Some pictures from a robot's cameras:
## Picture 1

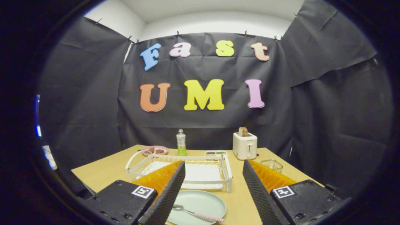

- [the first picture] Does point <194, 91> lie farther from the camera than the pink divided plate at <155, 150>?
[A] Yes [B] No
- A
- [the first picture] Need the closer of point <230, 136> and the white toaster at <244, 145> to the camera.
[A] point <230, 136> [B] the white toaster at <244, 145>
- B
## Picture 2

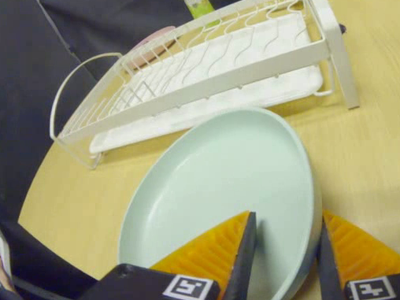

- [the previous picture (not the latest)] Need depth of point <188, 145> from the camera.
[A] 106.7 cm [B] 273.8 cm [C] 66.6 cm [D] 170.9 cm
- A
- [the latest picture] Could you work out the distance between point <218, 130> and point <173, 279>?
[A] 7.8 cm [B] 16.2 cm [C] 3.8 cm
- B
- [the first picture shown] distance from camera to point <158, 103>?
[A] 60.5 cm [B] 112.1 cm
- B
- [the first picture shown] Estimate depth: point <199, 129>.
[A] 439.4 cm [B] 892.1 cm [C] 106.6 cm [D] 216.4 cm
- C
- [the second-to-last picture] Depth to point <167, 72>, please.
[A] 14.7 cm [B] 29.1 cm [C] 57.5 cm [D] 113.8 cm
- D
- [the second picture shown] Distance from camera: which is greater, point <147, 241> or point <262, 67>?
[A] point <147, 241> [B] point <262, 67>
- A
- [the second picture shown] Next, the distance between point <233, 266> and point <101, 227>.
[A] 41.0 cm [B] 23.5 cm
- B
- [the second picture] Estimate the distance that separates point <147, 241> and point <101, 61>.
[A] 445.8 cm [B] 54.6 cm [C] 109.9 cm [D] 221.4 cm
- C
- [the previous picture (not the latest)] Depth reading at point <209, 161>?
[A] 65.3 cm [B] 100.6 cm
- A
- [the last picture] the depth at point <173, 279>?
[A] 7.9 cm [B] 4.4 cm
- A
